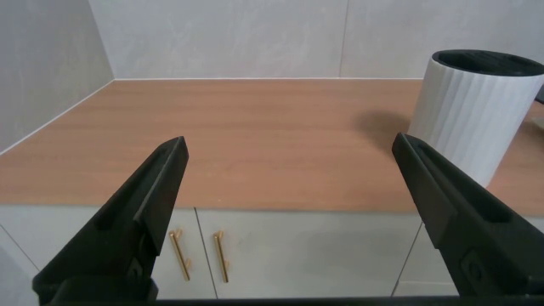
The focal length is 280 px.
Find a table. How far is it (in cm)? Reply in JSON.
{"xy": [254, 135], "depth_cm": 62.4}
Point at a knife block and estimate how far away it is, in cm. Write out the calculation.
Location: (473, 107)
Edge pixels: (424, 77), (517, 128)
Size in the image = √((517 - 424)² + (128 - 77)²) = 106 px
Physical size ≈ 14.5 cm
Distance from the camera = focal length · physical size / size in the image = 280 · 14.5 / 106 = 38.3 cm
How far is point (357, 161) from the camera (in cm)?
53.3
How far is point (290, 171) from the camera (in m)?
0.510
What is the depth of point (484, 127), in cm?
38.4
